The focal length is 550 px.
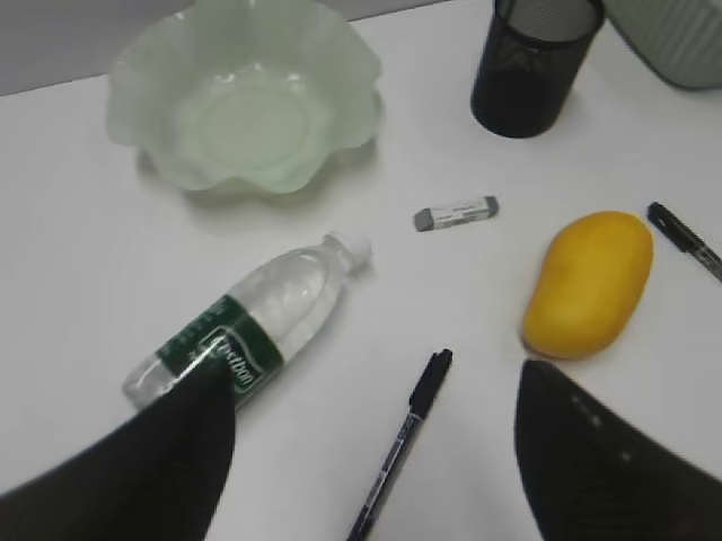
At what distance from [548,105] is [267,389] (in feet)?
1.002

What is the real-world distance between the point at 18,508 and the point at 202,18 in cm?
47.3

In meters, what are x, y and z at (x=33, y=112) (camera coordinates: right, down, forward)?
(-0.284, -0.119, 0.484)

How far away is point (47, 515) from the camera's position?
65 mm

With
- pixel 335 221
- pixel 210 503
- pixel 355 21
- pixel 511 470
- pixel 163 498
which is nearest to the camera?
pixel 163 498

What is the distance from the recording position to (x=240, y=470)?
1.122ft

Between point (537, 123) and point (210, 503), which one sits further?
point (537, 123)

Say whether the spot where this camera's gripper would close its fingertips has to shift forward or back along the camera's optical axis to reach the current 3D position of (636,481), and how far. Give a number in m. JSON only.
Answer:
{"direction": "back", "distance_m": 0.047}

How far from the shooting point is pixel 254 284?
0.344 m

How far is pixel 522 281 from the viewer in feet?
1.329

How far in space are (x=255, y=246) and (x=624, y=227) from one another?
0.258m

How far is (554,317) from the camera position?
34.8 cm

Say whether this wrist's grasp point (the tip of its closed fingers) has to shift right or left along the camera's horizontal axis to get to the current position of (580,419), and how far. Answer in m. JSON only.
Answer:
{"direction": "right", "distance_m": 0.033}

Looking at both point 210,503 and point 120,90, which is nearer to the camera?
point 210,503

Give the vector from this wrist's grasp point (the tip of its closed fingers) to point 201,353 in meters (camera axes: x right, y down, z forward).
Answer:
(-0.094, 0.027, 0.197)

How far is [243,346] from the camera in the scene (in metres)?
0.323

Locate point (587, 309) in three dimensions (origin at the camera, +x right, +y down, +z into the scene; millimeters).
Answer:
(139, 37, 344)

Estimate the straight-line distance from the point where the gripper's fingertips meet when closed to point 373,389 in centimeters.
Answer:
25.3

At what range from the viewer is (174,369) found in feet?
1.026

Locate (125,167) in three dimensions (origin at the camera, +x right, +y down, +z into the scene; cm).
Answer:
(-19.2, -6.7, 45.5)

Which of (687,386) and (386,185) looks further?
(386,185)

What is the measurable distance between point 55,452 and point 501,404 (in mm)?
282

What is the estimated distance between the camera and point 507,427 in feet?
1.165

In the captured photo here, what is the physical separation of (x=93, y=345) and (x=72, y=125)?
206mm

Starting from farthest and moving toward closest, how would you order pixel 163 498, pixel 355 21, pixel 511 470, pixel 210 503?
pixel 355 21
pixel 511 470
pixel 210 503
pixel 163 498

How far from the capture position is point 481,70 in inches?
17.67

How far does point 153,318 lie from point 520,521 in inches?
10.66
